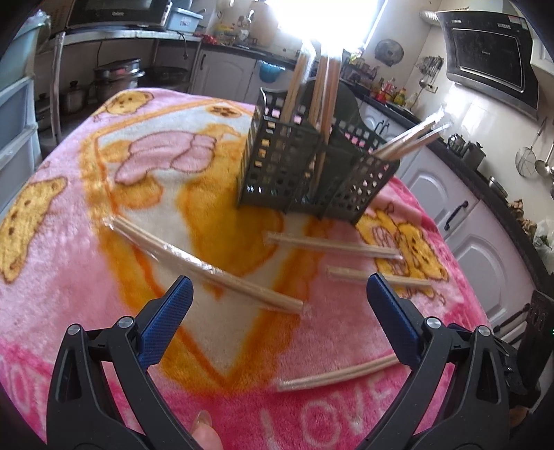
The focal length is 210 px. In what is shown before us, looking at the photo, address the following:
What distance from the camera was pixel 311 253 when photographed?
0.225m

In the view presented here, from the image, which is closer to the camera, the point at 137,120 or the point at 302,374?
the point at 302,374

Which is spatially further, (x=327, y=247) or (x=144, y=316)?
(x=327, y=247)

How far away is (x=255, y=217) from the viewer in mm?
236

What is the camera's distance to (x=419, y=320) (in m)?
0.066

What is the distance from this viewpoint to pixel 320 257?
0.742ft

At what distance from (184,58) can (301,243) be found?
1.599 metres

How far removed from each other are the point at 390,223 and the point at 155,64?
1.772 metres

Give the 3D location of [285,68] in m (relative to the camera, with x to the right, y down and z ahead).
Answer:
(0.061, -1.034, 1.184)

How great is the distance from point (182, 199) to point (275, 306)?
0.148 meters

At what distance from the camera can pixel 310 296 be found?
18.7 centimetres

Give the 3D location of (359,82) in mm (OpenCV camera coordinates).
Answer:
(761, -1265, 1540)

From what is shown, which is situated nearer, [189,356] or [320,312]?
[189,356]

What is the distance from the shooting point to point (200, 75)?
47.66 inches

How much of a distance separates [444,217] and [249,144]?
2.324ft

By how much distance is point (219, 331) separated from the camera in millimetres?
138

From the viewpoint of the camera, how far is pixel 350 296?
7.86 inches
